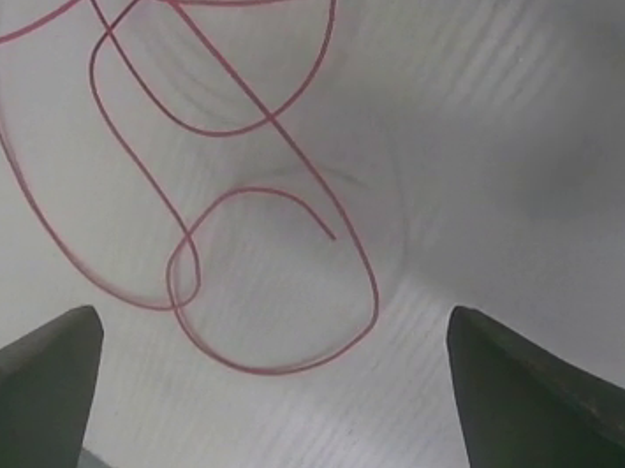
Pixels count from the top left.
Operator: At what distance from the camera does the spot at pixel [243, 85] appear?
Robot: 186 mm
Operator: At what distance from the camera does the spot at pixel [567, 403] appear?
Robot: 94 mm
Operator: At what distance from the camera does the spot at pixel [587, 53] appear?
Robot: 156 mm
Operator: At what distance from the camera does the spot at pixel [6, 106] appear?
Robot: 215 mm
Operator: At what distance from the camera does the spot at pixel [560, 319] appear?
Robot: 173 mm
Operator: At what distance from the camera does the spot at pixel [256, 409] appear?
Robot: 212 mm
